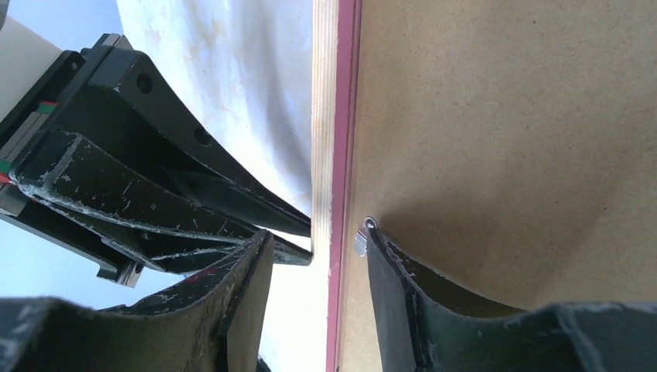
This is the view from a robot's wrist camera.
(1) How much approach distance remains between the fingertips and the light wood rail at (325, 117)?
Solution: The light wood rail at (325, 117): 3.0 cm.
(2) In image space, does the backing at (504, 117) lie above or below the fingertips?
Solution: In the picture, the backing at (504, 117) is above the fingertips.
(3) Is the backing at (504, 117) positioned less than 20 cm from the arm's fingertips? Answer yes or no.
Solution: yes
